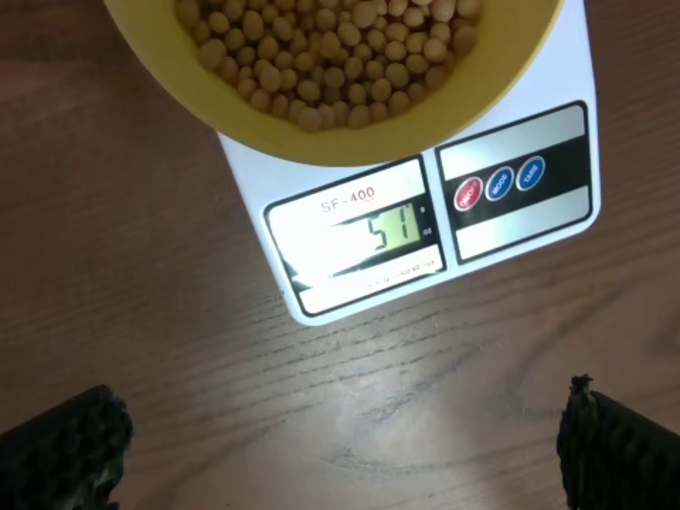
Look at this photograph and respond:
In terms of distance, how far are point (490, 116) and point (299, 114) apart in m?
0.09

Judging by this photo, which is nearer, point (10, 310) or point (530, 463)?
point (10, 310)

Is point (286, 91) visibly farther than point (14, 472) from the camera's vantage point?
Yes

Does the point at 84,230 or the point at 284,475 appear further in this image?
the point at 284,475

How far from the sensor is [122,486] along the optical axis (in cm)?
23.4

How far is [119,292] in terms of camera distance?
0.21 meters

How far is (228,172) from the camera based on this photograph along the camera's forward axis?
19.9 centimetres

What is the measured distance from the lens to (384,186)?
7.38 inches

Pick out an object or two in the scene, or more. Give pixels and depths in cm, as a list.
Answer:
- tan beans (315, 41): 14.5 cm
- bowl (245, 105): 14.1 cm
- scale (513, 213): 20.2 cm

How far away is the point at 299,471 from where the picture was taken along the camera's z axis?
246 mm

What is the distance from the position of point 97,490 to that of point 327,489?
0.613 ft

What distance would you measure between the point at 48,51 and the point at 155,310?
0.11m

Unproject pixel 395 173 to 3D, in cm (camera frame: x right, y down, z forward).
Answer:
(2.3, -3.3, 18.6)

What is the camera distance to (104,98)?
0.18 m

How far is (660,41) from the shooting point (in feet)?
0.68

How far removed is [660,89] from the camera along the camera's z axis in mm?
214

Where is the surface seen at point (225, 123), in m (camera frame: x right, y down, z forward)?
(-0.029, -0.034, 0.119)

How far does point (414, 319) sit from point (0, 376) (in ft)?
0.64
